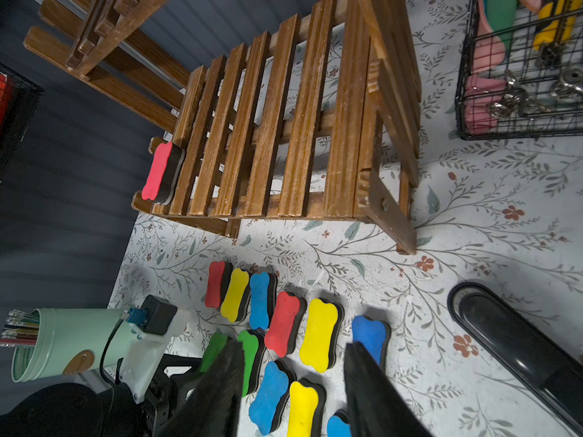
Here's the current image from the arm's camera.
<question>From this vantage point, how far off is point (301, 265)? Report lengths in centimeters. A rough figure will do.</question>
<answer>35 cm</answer>
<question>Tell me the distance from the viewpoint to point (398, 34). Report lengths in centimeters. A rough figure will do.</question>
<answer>20 cm</answer>
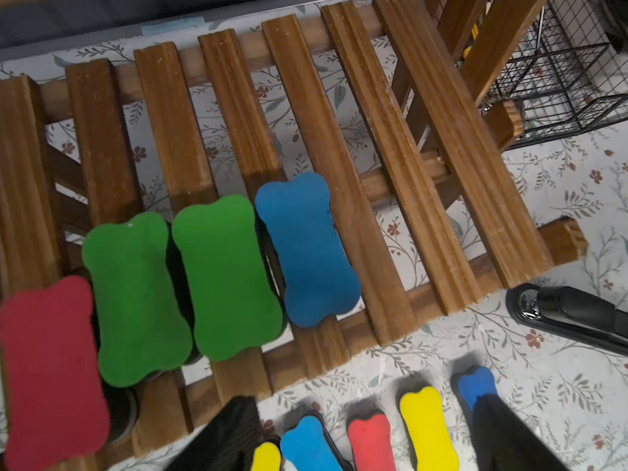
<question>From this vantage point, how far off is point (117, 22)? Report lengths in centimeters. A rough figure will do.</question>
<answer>42 cm</answer>
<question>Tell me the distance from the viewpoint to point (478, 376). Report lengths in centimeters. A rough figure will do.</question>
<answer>27 cm</answer>
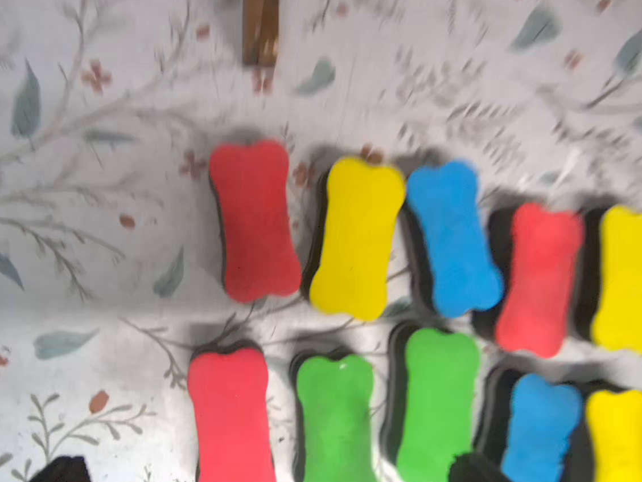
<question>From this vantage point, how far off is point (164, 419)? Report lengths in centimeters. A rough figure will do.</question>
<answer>18 cm</answer>
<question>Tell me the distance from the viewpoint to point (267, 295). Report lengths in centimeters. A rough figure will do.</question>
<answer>18 cm</answer>
